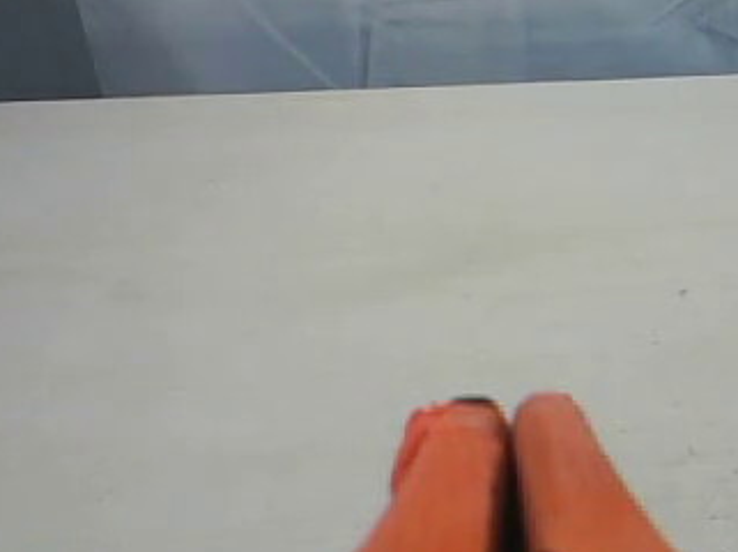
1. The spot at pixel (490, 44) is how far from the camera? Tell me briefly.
It's 0.734 metres away.
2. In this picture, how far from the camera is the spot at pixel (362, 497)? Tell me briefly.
Depth: 0.395 metres.
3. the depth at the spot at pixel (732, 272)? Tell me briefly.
Approximately 0.484 metres.
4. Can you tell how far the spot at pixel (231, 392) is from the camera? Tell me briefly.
0.452 metres from the camera.
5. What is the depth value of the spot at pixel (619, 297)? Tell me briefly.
Maybe 0.477 metres.
